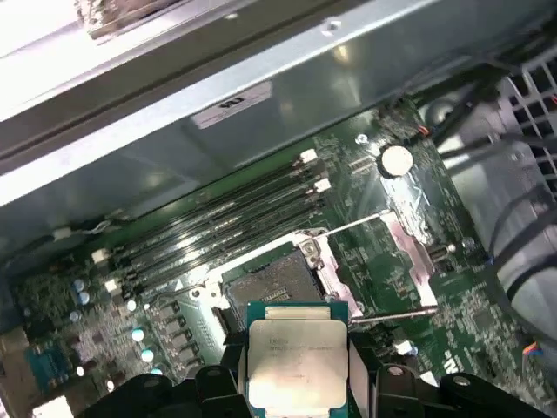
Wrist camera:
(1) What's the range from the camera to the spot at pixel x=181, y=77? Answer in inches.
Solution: 3.4 inches
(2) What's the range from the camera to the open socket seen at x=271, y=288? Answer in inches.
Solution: 9.1 inches
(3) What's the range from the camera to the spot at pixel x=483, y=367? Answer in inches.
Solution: 9.2 inches
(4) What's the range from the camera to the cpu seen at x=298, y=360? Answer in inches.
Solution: 5.7 inches
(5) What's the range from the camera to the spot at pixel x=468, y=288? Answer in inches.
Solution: 9.2 inches
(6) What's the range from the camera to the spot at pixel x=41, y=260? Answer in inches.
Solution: 8.5 inches
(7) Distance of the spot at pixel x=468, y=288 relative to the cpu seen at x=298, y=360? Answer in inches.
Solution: 6.0 inches
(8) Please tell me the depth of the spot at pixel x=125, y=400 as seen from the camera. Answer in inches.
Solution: 3.6 inches
